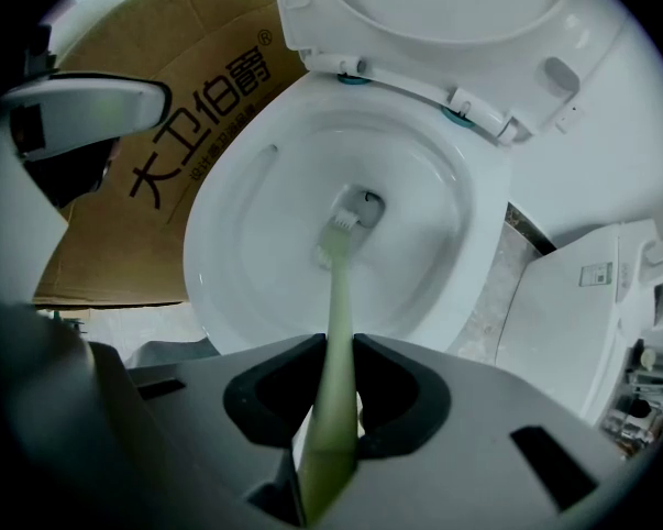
How far is the surface at (358,148) from where the picture was taken? Measure in cm. Answer: 26.3 cm
Need the closer of the surface at (481,198) and the surface at (382,175) to the camera. Answer: the surface at (481,198)
Along the viewing direction, how far away is the surface at (208,179)? Measure in cm. Answer: 18.5 cm
Which object lies further away from the lens, the surface at (485,264) or the surface at (219,277)? Answer: the surface at (219,277)
how far is the surface at (485,264) from the surface at (247,150) in real life
Measure in cm. Answer: 32.3 cm
